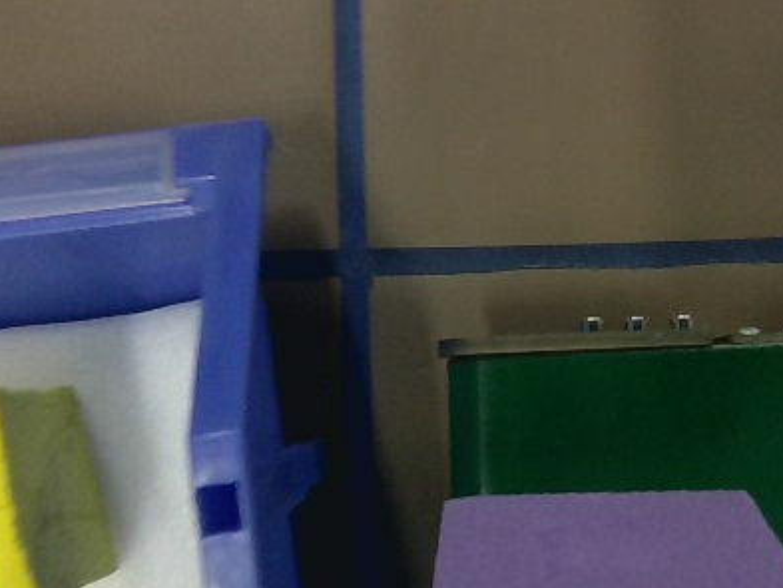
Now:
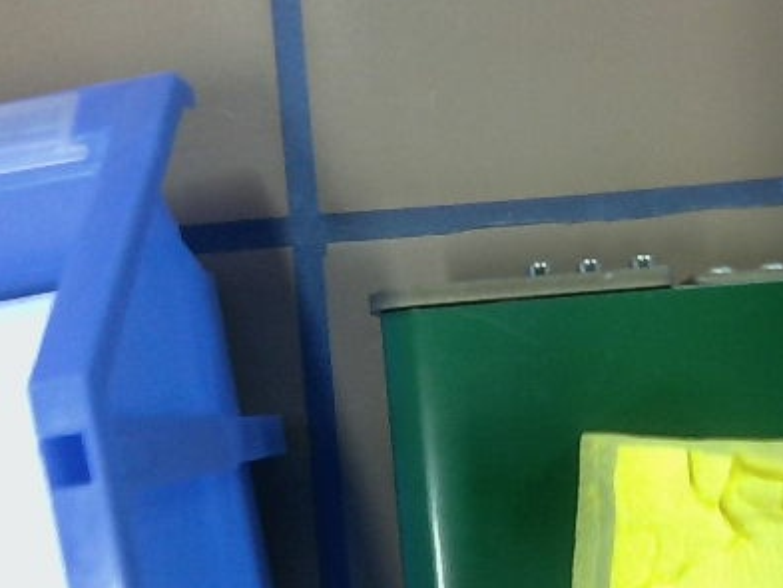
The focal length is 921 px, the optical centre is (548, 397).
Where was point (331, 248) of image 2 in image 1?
[377, 281]
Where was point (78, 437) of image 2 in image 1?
[233, 486]
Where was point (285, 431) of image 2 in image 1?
[328, 448]
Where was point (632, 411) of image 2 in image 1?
[669, 454]
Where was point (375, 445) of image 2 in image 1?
[411, 463]
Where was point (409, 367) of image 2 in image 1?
[476, 408]
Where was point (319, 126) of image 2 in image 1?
[371, 166]
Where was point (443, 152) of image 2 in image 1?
[485, 198]
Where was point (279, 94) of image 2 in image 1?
[335, 134]
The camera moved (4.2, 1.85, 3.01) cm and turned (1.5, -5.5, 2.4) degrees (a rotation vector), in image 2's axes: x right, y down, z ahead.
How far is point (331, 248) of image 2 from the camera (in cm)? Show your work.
In image 1: (377, 281)
Lens distortion: small
Corrected for the turn = (377, 281) rotated by (-1.5, 5.5, -2.4) degrees = (463, 312)
Shift in x = 463 - 331 = 132 px
Pixels from centre = 463 - 548 = -85 px
Depth = (focal length * move right - pixels from centre * move ahead) / shift = (921 * 4.2 - (-85) * 3.01) / 132 = (3868.2 - (-255.85)) / 132 = 4124.05 / 132 = 31.2 cm
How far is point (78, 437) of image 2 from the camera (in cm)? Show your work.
In image 1: (233, 486)
Lens distortion: small
Corrected for the turn = (233, 486) rotated by (-1.5, 5.5, -2.4) degrees = (332, 519)
Shift in x = 332 - 78 = 254 px
Pixels from centre = 332 - 548 = -216 px
Depth = (focal length * move right - pixels from centre * move ahead) / shift = (921 * 4.2 - (-216) * 3.01) / 254 = (3868.2 - (-650.16)) / 254 = 4518.36 / 254 = 17.8 cm
